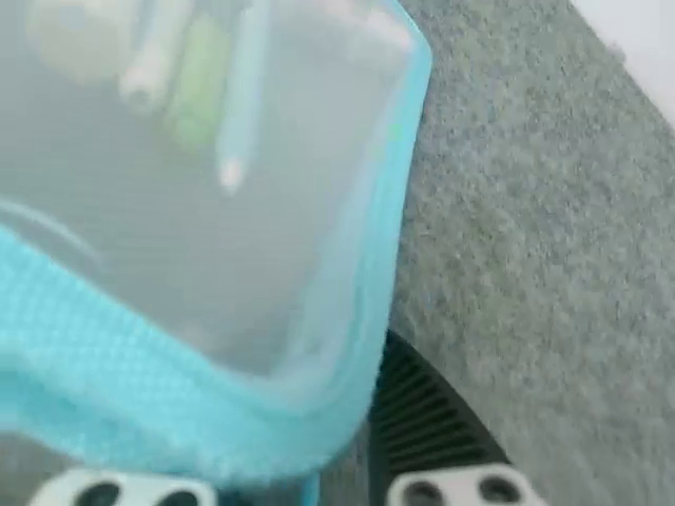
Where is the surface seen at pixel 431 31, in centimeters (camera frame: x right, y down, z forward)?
(4.2, -11.2, 24.0)

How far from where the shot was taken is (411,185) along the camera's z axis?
0.685 feet

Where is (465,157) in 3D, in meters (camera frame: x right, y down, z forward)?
(0.058, -0.047, 0.233)

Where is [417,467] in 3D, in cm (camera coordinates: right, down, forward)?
(1.2, 3.6, 8.1)

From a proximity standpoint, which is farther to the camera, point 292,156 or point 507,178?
point 507,178

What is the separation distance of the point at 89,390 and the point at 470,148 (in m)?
0.202

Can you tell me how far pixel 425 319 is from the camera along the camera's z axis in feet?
0.640

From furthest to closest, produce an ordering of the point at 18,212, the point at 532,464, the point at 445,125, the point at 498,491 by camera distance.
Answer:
the point at 445,125
the point at 532,464
the point at 18,212
the point at 498,491

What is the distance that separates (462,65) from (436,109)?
0.130 feet

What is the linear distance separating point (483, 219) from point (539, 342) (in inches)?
2.42

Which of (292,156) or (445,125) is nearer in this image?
(292,156)

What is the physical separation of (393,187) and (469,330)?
71 mm

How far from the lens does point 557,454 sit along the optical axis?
20.6 centimetres

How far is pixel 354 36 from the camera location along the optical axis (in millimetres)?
202

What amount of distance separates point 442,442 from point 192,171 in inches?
4.55

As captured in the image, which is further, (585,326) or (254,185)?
(585,326)

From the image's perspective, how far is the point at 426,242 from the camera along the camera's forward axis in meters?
0.206

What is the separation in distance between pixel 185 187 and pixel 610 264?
0.713 ft

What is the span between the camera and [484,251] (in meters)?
0.219

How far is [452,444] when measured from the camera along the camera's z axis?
84mm

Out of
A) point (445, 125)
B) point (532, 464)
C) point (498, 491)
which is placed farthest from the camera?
point (445, 125)

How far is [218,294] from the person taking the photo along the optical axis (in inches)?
5.69

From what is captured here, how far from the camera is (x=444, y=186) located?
0.219 m
